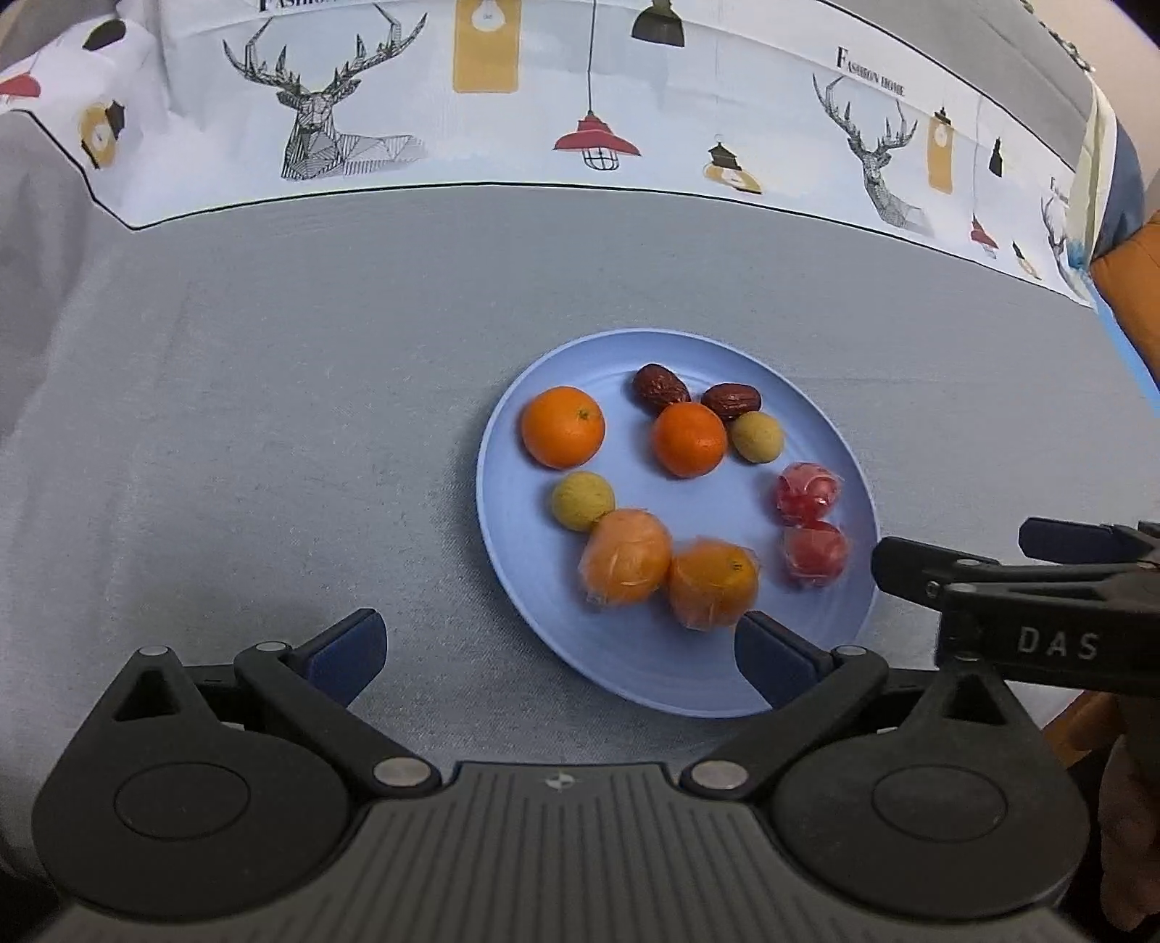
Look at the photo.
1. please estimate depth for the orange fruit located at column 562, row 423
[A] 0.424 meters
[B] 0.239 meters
B
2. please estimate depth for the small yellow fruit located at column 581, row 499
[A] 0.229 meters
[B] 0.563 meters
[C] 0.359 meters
A
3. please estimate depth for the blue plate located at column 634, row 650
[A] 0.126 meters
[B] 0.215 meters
B
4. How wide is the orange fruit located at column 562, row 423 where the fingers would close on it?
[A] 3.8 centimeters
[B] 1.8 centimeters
A
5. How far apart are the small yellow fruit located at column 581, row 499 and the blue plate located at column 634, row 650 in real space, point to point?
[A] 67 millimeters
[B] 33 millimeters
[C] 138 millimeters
A
